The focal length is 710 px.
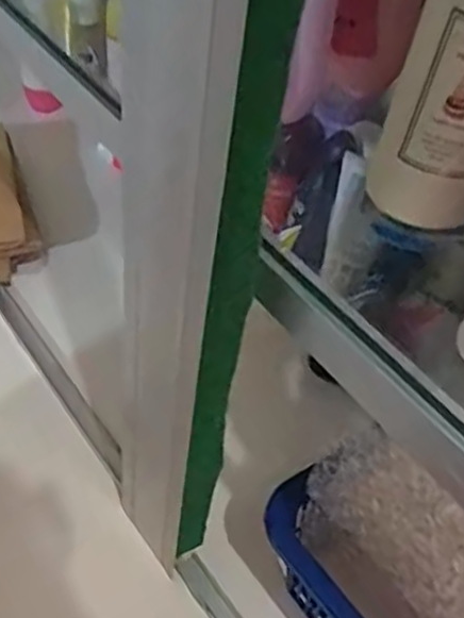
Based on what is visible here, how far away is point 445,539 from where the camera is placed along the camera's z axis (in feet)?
0.970

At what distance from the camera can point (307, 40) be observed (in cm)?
30.1

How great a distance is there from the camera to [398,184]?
255 millimetres

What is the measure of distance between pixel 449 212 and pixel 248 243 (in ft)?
0.229

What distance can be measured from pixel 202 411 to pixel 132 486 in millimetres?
133

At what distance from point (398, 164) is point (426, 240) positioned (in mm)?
33

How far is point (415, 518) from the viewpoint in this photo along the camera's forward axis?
30.7 cm

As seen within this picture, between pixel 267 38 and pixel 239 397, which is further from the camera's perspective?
pixel 239 397

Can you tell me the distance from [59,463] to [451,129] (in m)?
0.321

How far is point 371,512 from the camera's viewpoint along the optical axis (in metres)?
0.326

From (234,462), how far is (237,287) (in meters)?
0.251

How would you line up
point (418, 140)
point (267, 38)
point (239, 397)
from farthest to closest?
point (239, 397) → point (418, 140) → point (267, 38)

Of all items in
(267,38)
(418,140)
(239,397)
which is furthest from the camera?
(239,397)

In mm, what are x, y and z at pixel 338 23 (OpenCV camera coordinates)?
(44, -121, 329)

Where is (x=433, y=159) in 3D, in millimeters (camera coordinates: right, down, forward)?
(64, -47, 246)

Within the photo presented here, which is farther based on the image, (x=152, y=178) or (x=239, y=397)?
(x=239, y=397)

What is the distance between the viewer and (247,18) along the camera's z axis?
191 millimetres

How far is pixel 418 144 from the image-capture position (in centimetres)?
24.6

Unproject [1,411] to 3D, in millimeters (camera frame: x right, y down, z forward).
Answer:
(-162, 72, 483)

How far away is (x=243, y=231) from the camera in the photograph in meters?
0.251

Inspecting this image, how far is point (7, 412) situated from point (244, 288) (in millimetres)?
272

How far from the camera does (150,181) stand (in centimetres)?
26.7
